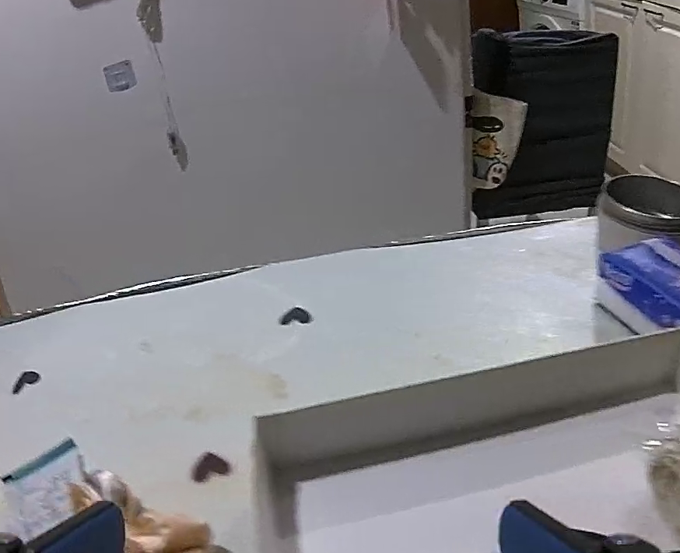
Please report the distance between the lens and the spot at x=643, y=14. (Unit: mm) Close to 1877 mm.
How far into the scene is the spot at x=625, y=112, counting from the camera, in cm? Close to 221.9 cm.
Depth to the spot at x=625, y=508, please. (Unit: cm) That's 30.8 cm.
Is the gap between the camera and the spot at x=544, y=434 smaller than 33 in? yes
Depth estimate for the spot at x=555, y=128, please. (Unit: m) I'd estimate 1.278 m.
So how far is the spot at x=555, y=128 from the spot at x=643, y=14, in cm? That's roughly 113.9 cm.
